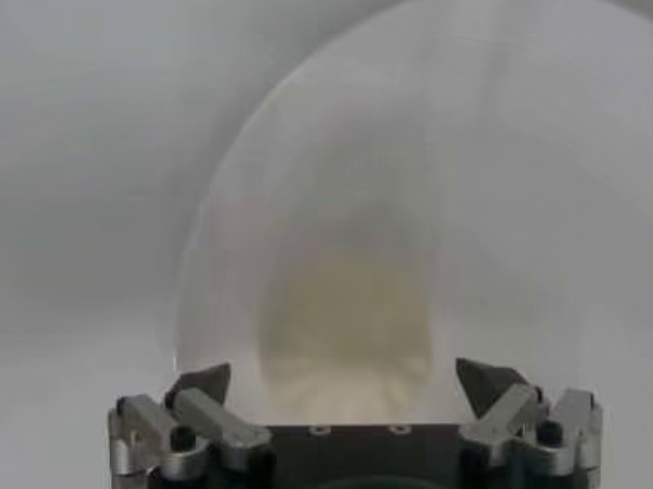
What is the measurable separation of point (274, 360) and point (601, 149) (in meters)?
0.189

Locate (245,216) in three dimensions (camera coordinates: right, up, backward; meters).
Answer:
(-0.035, 0.012, -0.239)

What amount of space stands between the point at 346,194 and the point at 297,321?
62mm

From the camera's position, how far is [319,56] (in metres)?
0.231

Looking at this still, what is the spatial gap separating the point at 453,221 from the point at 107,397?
181mm

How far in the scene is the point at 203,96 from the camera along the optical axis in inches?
9.90

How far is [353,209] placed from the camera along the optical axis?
0.844 ft

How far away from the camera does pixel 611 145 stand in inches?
10.76

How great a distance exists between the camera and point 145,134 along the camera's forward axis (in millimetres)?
249

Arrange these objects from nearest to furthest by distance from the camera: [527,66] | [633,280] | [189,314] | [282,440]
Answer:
[282,440] → [189,314] → [527,66] → [633,280]

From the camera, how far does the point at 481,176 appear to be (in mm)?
268

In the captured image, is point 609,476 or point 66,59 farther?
point 609,476

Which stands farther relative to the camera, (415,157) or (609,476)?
(609,476)

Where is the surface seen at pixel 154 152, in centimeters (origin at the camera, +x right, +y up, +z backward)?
(-7.8, 4.1, -25.0)

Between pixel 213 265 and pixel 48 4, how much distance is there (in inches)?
5.33

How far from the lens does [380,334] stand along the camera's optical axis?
264mm

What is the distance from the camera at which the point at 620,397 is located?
28.8 centimetres
